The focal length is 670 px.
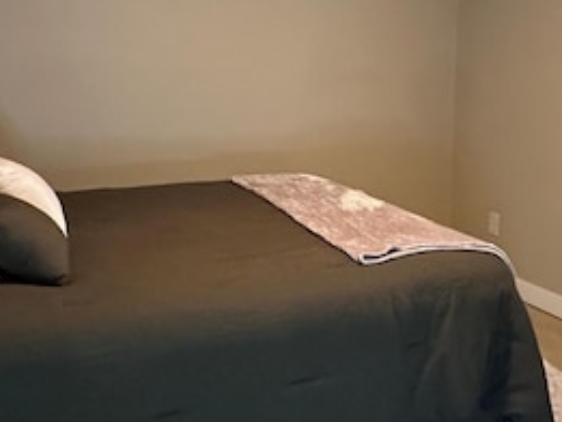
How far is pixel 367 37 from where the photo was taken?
411 cm

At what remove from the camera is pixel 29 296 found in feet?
5.96

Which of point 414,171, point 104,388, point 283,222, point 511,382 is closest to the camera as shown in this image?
point 104,388

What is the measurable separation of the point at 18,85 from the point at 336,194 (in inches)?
69.5

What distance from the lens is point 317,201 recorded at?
295 centimetres

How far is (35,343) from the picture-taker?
5.39ft

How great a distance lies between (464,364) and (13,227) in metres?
1.33

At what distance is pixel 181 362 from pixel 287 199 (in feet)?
4.54

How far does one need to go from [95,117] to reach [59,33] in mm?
481

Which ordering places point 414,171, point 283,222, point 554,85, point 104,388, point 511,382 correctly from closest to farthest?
1. point 104,388
2. point 511,382
3. point 283,222
4. point 554,85
5. point 414,171

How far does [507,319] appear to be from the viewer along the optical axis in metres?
2.06

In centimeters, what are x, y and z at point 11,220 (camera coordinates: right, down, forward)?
(-72, 1, 188)

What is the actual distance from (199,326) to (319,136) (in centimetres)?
253

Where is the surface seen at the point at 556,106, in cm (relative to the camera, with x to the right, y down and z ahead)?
(153, -59, 355)

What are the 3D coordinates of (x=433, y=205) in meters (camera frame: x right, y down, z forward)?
(1.05, -0.06, 4.53)

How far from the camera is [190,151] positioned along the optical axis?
3864mm

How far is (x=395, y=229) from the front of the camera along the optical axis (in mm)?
2411

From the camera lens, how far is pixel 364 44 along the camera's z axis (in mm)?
4114

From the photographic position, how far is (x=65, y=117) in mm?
3579

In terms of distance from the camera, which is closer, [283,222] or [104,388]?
[104,388]

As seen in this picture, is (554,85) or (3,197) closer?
(3,197)

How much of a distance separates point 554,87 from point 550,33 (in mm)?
302
